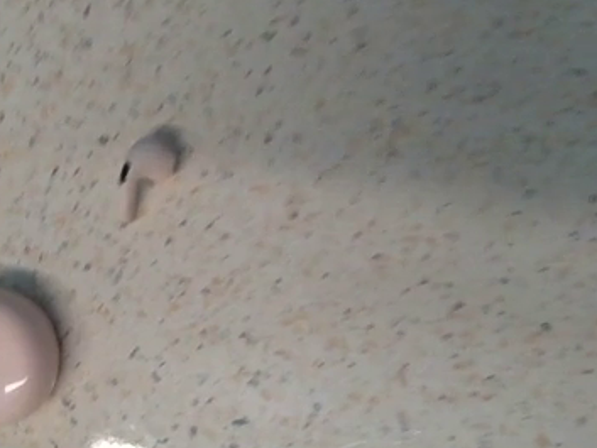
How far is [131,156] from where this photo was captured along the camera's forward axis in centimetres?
22.1

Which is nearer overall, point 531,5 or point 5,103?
point 531,5

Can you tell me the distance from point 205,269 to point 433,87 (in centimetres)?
9.6

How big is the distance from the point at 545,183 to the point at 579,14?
2.00 inches

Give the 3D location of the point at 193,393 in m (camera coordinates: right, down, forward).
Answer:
(-0.036, 0.058, 0.229)

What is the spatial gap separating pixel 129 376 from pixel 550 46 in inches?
6.95

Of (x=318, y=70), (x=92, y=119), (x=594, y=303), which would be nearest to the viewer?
(x=594, y=303)

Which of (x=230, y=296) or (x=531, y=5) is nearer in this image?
(x=531, y=5)

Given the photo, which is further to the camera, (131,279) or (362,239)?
(131,279)

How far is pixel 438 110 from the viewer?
207 mm

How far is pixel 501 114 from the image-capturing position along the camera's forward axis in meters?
0.202

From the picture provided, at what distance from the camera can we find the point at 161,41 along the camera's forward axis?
0.758 feet

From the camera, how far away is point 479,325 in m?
0.204

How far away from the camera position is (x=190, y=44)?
0.750 feet

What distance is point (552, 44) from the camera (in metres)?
0.198

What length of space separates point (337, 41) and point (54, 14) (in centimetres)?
10.9

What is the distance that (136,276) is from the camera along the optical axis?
0.768 feet

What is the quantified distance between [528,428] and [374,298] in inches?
2.34

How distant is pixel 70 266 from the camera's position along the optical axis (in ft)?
0.791

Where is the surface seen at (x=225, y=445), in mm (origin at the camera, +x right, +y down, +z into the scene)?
(-25, 75, 225)

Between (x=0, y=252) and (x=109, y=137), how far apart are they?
0.063 metres

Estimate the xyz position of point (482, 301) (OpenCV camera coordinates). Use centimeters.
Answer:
(5.6, 2.4, 20.4)

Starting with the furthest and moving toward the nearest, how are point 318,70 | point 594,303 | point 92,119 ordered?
1. point 92,119
2. point 318,70
3. point 594,303
